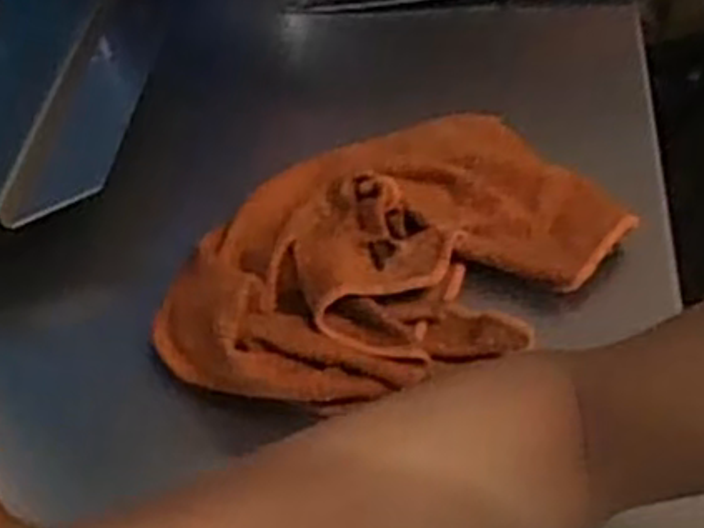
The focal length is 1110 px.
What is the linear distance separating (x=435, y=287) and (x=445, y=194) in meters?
0.053

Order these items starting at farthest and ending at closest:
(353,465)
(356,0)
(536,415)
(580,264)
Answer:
(356,0) > (580,264) > (536,415) > (353,465)

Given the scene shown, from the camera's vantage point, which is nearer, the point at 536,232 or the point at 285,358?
the point at 285,358

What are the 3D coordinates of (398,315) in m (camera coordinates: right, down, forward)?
(0.019, 0.022, 0.469)

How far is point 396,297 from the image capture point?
46.6 cm

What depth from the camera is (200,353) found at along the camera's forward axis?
441mm

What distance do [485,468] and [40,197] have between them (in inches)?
15.82

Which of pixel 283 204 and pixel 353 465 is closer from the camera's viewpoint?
pixel 353 465

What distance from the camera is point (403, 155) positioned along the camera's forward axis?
529 millimetres

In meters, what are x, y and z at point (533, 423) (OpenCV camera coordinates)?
(0.053, 0.047, 0.328)

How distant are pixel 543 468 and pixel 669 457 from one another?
0.041 meters

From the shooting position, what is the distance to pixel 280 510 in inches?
10.50

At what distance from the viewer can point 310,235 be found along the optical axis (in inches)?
18.32

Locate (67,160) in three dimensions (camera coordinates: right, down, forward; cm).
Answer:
(-16.5, -6.0, 63.6)

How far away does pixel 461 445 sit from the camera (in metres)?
0.315

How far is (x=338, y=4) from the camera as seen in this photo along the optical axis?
659 mm

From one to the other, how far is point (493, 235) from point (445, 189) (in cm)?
3.1

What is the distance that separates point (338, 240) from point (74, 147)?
0.237 metres

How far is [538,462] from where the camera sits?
1.069 feet

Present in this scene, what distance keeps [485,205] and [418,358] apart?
3.61 inches

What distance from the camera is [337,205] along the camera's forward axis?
50.0 cm

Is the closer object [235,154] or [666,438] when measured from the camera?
[666,438]

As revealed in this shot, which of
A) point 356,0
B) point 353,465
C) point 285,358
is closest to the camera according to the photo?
point 353,465
